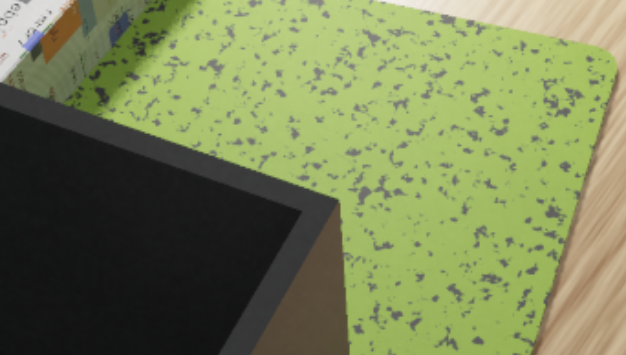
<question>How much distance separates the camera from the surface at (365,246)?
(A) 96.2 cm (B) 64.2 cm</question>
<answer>B</answer>
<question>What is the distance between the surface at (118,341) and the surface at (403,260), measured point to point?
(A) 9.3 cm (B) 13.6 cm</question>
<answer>B</answer>
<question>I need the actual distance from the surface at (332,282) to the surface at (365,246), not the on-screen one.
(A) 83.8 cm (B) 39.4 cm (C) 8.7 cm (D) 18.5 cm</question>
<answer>D</answer>
